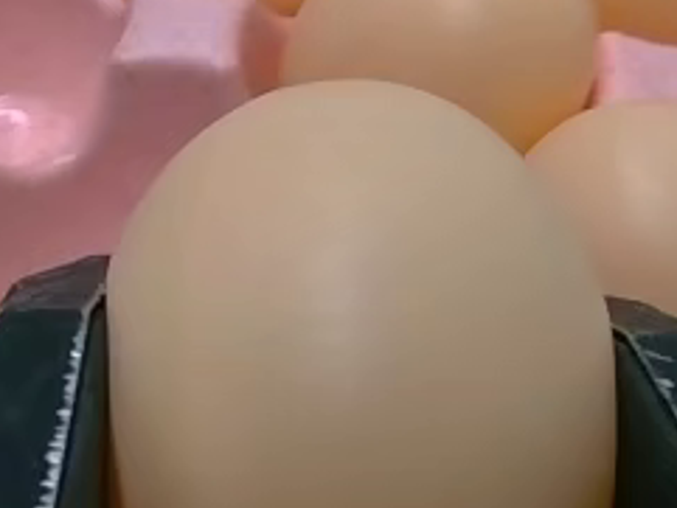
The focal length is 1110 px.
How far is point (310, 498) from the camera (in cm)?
6.8
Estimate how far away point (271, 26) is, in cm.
16.0
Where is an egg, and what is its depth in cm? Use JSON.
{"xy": [363, 413], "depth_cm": 6.9}
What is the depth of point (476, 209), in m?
0.076
